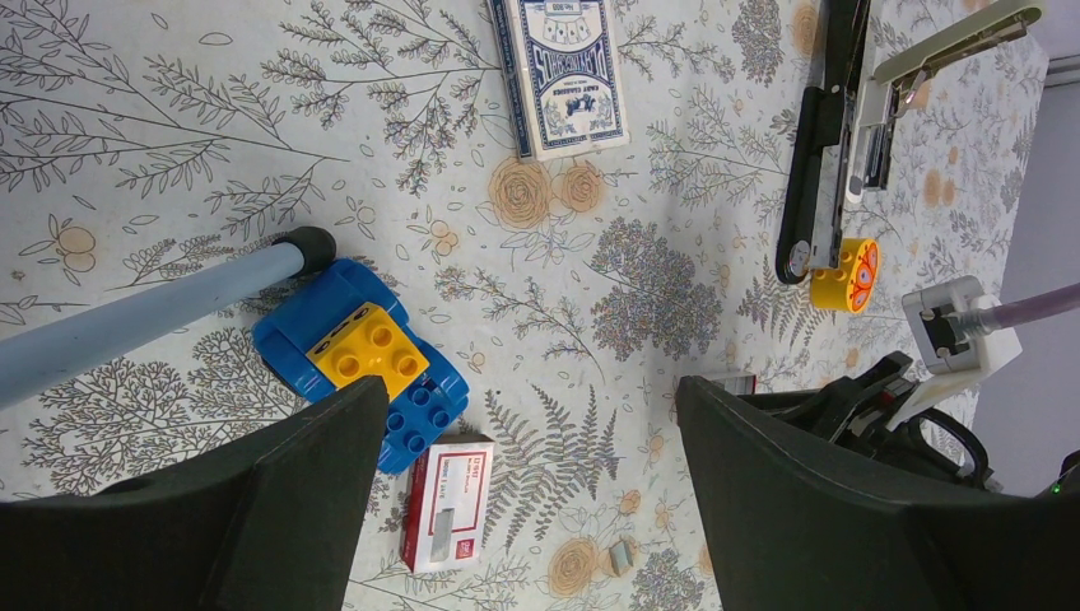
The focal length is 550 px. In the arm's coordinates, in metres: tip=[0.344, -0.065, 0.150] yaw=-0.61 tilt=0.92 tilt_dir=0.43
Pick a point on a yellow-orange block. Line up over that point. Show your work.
Yellow-orange block: at (366, 349)
Going straight down, the gripper lands at: (397, 329)
Gap right in the image ≈ -0.022 m
Gap up in the image ≈ -0.001 m
Image right, in the arm's axes = (cos(yaw), sin(yaw)) = (cos(-0.61), sin(-0.61)) = (0.820, -0.573)
Image up, in the arm's axes = (-sin(yaw), cos(yaw)) = (0.573, 0.820)
Move = gap right × image right + gap up × image up = -0.022 × (0.820, -0.573) + (-0.001) × (0.573, 0.820) = (-0.019, 0.012) m
New position = tip + move = (0.344, -0.065) + (-0.019, 0.012) = (0.325, -0.053) m
Distance to move = √((-0.019)² + 0.012²) = 0.022 m
Already lined up (within 0.02 m)? 0.022 ≥ 0.02, so no
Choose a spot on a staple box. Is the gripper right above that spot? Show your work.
Staple box: at (451, 470)
Going straight down, the gripper lands at: (397, 329)
Gap right in the image ≈ 0.030 m
Gap up in the image ≈ -0.076 m
Image right, in the arm's axes = (cos(yaw), sin(yaw)) = (cos(-0.61), sin(-0.61)) = (0.820, -0.573)
Image up, in the arm's axes = (-sin(yaw), cos(yaw)) = (0.573, 0.820)
Move = gap right × image right + gap up × image up = 0.030 × (0.820, -0.573) + (-0.076) × (0.573, 0.820) = (-0.019, -0.080) m
New position = tip + move = (0.344, -0.065) + (-0.019, -0.080) = (0.325, -0.145) m
Distance to move = √((-0.019)² + (-0.080)²) = 0.082 m
Lined up (within 0.02 m)? 0.082 ≥ 0.02, so no
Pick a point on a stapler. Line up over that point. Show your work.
Stapler: at (852, 108)
Going straight down, the gripper lands at: (397, 329)
Gap right in the image ≈ 0.356 m
Gap up in the image ≈ 0.142 m
Image right, in the arm's axes = (cos(yaw), sin(yaw)) = (cos(-0.61), sin(-0.61)) = (0.820, -0.573)
Image up, in the arm's axes = (-sin(yaw), cos(yaw)) = (0.573, 0.820)
Move = gap right × image right + gap up × image up = 0.356 × (0.820, -0.573) + 0.142 × (0.573, 0.820) = (0.373, -0.088) m
New position = tip + move = (0.344, -0.065) + (0.373, -0.088) = (0.717, -0.153) m
Distance to move = √(0.373² + (-0.088)²) = 0.383 m
Already lined up (within 0.02 m)? 0.383 ≥ 0.02, so no
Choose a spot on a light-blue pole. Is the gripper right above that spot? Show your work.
Light-blue pole: at (61, 349)
Going straight down, the gripper lands at: (397, 329)
Gap right in the image ≈ -0.102 m
Gap up in the image ≈ 0.014 m, after correcting for the viewing angle (in raw pixels, the point is below the landing spot)
Image right, in the arm's axes = (cos(yaw), sin(yaw)) = (cos(-0.61), sin(-0.61)) = (0.820, -0.573)
Image up, in the arm's axes = (-sin(yaw), cos(yaw)) = (0.573, 0.820)
Move = gap right × image right + gap up × image up = -0.102 × (0.820, -0.573) + 0.014 × (0.573, 0.820) = (-0.076, 0.070) m
New position = tip + move = (0.344, -0.065) + (-0.076, 0.070) = (0.268, 0.005) m
Distance to move = √((-0.076)² + 0.070²) = 0.103 m
Lined up (within 0.02 m)? 0.103 ≥ 0.02, so no
